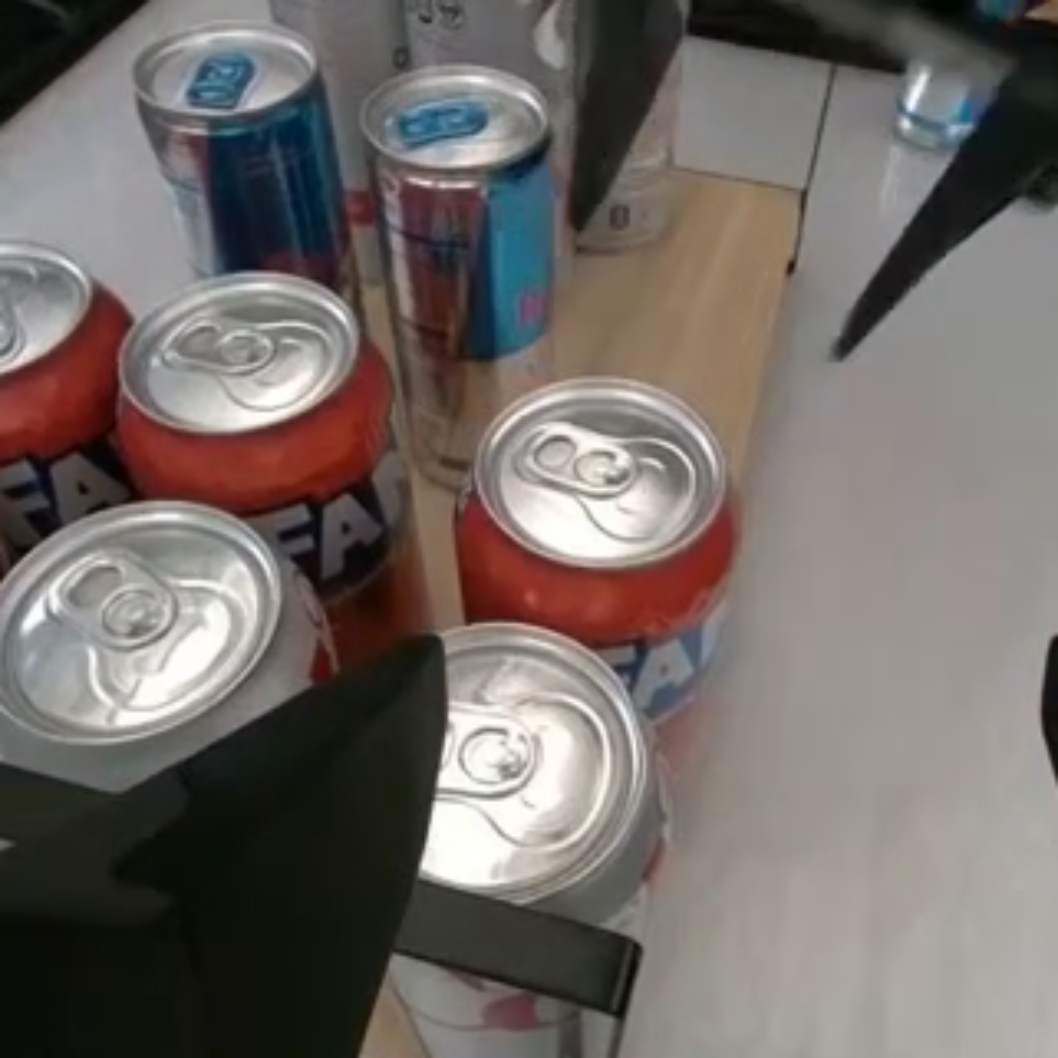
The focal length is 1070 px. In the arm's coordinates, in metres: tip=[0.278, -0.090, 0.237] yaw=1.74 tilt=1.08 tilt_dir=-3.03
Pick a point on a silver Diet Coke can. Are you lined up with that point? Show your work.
Silver Diet Coke can: pixel (545, 842)
Spot straight below the gripper: below the image
Error right in the image ≈ -0.019 m
Error up in the image ≈ 0.016 m
Image right, in the arm's axes = (cos(yaw), sin(yaw)) = (cos(1.74), sin(1.74)) = (-0.168, 0.986)
Image up, in the arm's axes = (-sin(yaw), cos(yaw)) = (-0.986, -0.168)
Move = error right × image right + error up × image up = -0.019 × (-0.168, 0.986) + 0.016 × (-0.986, -0.168) = (-0.013, -0.021) m
Goal = tip + move = (0.278, -0.090) + (-0.013, -0.021) = (0.265, -0.111) m
Distance to move = √((-0.013)² + (-0.021)²) = 0.025 m
Lined up (within 0.02 m)? 0.025 ≥ 0.02, so no
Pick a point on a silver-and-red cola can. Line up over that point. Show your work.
Silver-and-red cola can: pixel (598, 512)
Spot straight below the gripper: below the image
Error right in the image ≈ -0.012 m
Error up in the image ≈ 0.086 m
Image right, in the arm's axes = (cos(yaw), sin(yaw)) = (cos(1.74), sin(1.74)) = (-0.168, 0.986)
Image up, in the arm's axes = (-sin(yaw), cos(yaw)) = (-0.986, -0.168)
Move = error right × image right + error up × image up = -0.012 × (-0.168, 0.986) + 0.086 × (-0.986, -0.168) = (-0.083, -0.026) m
Goal = tip + move = (0.278, -0.090) + (-0.083, -0.026) = (0.195, -0.116) m
Distance to move = √((-0.083)² + (-0.026)²) = 0.087 m
Lined up already (within 0.02 m)? 0.087 ≥ 0.02, so no
